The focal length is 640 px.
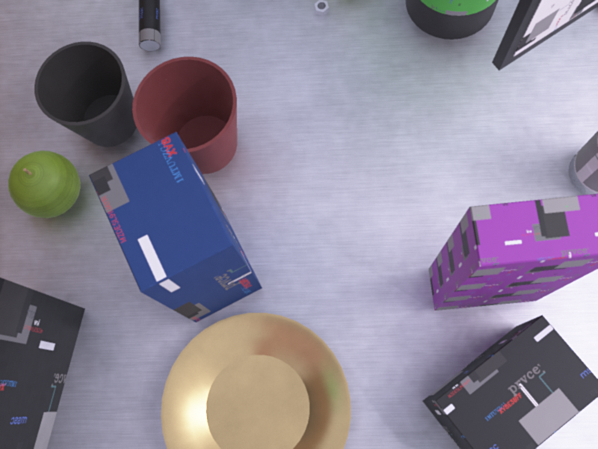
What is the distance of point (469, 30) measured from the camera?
60.7 centimetres

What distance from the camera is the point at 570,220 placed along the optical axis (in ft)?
1.226

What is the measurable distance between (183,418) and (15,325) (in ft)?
0.511

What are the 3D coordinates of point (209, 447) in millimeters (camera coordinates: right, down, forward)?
(-73, 183, 524)

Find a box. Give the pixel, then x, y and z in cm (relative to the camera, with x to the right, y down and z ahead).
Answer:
[516,252], at (12.6, 1.6, 37.1)

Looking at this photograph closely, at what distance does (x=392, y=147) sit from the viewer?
0.593 meters

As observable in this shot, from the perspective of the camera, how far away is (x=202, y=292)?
0.477m

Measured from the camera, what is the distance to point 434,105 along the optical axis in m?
0.601

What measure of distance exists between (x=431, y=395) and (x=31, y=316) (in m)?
0.316

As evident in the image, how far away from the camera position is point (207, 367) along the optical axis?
540 millimetres

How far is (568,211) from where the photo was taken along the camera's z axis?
0.375 m

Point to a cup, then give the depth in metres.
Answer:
(87,93), 0.608 metres

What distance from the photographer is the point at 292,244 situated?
0.574 meters

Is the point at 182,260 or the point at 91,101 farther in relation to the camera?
the point at 91,101

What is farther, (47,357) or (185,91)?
(185,91)

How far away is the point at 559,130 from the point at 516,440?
28.9cm

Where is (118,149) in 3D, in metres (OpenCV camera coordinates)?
(-0.173, -0.072, 0.610)

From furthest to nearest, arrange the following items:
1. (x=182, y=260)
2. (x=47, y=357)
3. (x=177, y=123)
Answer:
(x=177, y=123) → (x=47, y=357) → (x=182, y=260)

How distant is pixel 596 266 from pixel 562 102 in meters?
0.243

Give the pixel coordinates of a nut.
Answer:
(323, 10)
